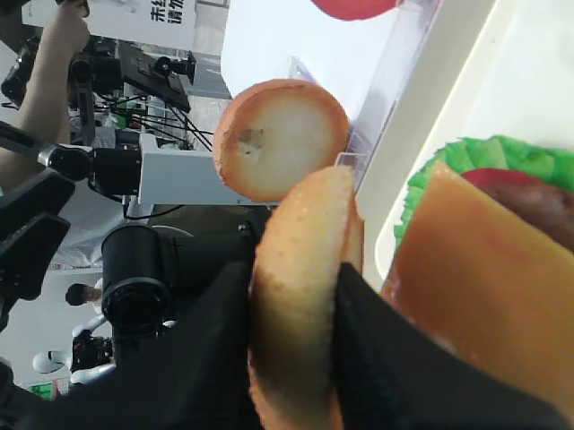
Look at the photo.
The scene depth at point (44, 84) is 1.282 meters.
Relative to the camera, point (311, 184) sits at a depth of 0.122 meters.
Looking through the camera, point (195, 55) is about 1.154 meters away.
In terms of distance to the camera, between point (417, 272) and point (35, 356) the larger belongs to point (35, 356).
Of point (34, 322) and point (116, 242), nearest the camera position is point (116, 242).
The 3D distance between point (195, 55) and point (311, 184) comes to 1.129 meters.
Point (417, 272) lies at a distance from point (35, 356) of about 3.911 meters.
